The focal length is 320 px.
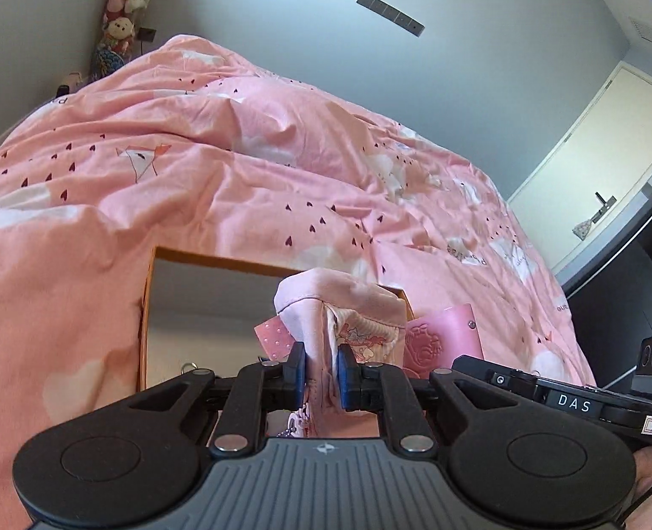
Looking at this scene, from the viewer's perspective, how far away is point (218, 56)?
80.3 cm

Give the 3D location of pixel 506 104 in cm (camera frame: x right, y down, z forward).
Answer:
(128.6, -115.9, 179.0)

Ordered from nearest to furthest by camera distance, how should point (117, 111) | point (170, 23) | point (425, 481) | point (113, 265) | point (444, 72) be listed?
point (425, 481) → point (113, 265) → point (117, 111) → point (170, 23) → point (444, 72)

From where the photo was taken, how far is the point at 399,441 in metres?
0.060

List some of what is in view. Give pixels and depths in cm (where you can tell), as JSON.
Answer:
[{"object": "pale pink fabric pouch", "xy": [337, 306], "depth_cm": 14.9}, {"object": "wallet", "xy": [438, 335]}, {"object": "rumpled pink duvet", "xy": [239, 161], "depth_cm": 56.8}, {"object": "door", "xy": [595, 170]}]

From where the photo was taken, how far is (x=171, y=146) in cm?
47.5

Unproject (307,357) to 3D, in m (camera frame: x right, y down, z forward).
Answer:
(-0.008, 0.040, 0.133)

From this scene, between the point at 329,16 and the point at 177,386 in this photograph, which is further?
the point at 329,16

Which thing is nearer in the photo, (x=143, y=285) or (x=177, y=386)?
(x=177, y=386)

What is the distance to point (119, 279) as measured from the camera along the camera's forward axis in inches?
11.31

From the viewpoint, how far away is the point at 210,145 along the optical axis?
0.561 meters

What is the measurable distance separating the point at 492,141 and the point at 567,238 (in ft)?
2.979

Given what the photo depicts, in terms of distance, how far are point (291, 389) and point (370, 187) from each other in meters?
0.638

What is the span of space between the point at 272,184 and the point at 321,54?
1.536 metres

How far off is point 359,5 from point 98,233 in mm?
1893

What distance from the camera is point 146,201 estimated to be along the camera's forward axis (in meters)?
0.344

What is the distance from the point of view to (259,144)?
1.977ft

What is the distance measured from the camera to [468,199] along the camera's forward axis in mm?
1108
